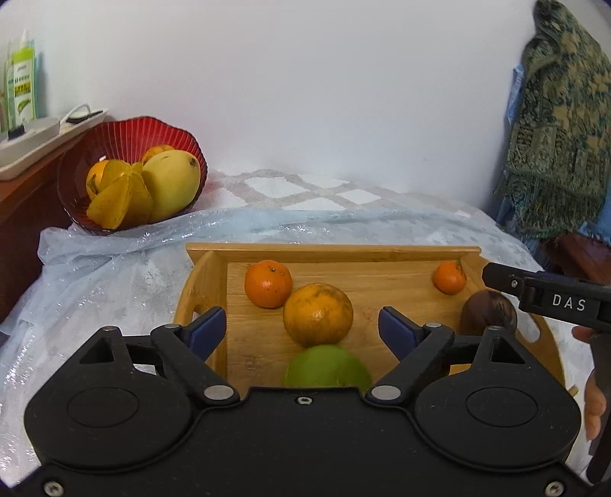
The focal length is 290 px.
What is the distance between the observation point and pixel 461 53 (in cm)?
45.3

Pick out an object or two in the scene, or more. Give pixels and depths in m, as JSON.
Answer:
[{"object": "large orange", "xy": [317, 314], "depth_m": 0.196}, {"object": "green fruit", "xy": [326, 367], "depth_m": 0.150}, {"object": "wooden tray", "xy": [206, 282], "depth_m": 0.233}]

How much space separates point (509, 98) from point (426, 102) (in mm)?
261

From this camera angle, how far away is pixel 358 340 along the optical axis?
233 millimetres

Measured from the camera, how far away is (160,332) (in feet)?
0.290

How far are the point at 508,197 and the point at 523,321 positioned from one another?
1.354 feet

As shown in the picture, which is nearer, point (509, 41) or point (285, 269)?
point (285, 269)

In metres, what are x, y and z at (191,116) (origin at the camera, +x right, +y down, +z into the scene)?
(-0.219, -0.243, 0.489)

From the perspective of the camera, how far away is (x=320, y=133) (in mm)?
548

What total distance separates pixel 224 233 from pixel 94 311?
17.5 cm

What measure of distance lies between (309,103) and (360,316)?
1.389 ft

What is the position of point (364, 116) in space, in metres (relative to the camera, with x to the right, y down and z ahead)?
(0.122, -0.253, 0.534)

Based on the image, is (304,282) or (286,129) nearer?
(304,282)

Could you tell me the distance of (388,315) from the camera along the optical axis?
0.126 meters

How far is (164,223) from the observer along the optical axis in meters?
0.295

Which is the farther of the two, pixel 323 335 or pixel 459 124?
pixel 459 124

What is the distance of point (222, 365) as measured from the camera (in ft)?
0.625

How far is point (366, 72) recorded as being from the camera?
0.480 m
